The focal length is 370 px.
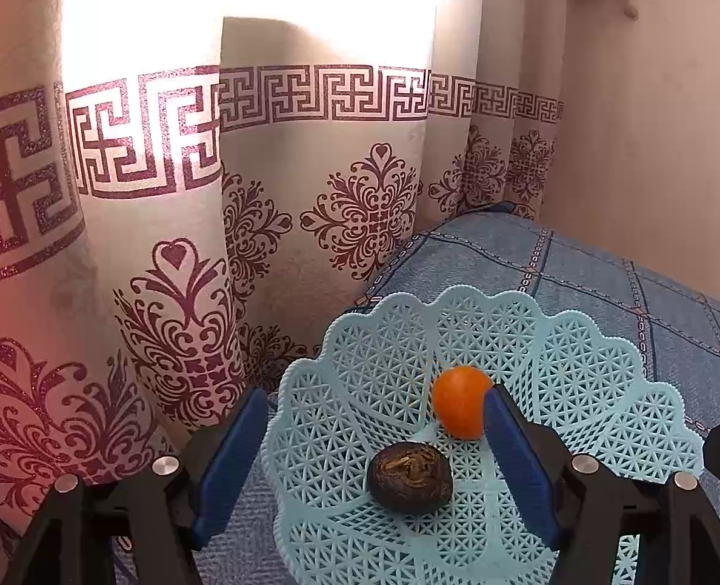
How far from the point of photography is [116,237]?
13.4cm

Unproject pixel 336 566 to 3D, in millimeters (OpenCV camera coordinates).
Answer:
(-10, 103, 112)

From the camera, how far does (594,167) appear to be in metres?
0.861

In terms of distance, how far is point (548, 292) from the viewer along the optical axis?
12.53 inches

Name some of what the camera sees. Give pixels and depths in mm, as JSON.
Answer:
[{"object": "patterned curtain", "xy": [146, 237], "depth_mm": 136}, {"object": "pale blue lattice basket", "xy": [588, 376], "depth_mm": 197}, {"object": "dark wrinkled fruit", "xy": [409, 476], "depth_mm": 151}]

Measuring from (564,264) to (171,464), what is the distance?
0.412 meters

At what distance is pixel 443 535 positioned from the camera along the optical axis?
0.479 feet

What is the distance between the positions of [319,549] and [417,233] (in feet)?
1.114

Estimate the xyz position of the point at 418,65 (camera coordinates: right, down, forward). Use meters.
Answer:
(0.050, -0.199, 0.280)

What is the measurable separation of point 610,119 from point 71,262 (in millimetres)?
1132

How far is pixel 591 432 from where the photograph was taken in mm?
180

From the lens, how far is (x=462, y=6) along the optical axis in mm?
321

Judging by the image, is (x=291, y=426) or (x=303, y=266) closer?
(x=291, y=426)

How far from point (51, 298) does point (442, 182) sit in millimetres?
424

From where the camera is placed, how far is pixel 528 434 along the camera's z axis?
0.084 meters

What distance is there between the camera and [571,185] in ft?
3.045

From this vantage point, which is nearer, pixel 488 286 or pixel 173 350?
pixel 173 350

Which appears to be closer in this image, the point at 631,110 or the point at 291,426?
the point at 291,426
